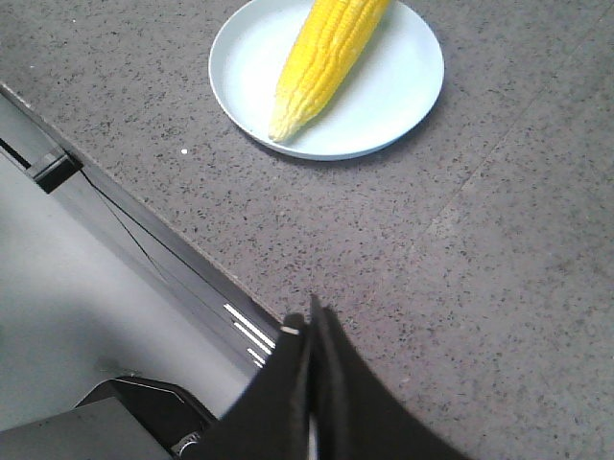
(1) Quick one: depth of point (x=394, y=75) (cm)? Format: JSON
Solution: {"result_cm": 39.2}
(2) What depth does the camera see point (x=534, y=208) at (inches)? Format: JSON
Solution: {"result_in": 13.2}
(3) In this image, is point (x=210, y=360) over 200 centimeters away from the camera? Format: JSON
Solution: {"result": false}
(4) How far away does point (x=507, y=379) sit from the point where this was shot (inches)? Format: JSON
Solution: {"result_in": 11.1}
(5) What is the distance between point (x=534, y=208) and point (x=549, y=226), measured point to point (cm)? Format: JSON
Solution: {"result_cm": 1.6}
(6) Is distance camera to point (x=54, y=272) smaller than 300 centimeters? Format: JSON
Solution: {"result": true}
